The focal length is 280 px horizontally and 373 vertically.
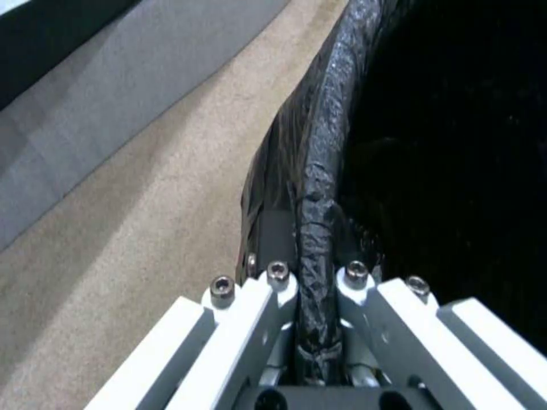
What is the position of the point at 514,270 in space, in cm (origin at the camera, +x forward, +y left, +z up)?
(21.4, -18.6, -3.9)

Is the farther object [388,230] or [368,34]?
[388,230]

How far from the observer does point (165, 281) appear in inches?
17.19

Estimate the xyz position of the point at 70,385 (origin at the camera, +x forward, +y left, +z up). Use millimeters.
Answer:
(365, 271, -181)

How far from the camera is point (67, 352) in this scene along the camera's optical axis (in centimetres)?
38.1

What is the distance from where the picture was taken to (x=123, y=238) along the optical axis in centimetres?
46.1

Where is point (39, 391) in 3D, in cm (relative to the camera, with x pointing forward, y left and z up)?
(35.9, 30.6, -18.4)

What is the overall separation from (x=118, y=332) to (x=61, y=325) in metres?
0.08

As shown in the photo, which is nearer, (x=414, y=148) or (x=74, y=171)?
(x=414, y=148)

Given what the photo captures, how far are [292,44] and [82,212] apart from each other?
569mm

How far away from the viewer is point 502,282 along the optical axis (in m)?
0.22

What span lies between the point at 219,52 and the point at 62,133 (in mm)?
343

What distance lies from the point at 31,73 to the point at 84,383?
29.9cm

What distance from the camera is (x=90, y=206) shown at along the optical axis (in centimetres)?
48.0

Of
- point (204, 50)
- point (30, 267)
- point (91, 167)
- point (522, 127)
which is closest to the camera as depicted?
point (522, 127)

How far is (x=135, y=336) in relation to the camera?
39.9cm

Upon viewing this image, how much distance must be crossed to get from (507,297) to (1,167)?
0.58 metres

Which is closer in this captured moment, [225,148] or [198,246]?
[198,246]

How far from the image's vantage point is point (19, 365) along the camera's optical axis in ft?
1.21

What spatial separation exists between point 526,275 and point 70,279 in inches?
21.66

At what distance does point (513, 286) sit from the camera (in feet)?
0.70

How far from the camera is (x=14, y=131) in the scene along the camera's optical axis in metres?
0.36

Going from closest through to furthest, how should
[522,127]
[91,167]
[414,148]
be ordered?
[522,127] < [414,148] < [91,167]
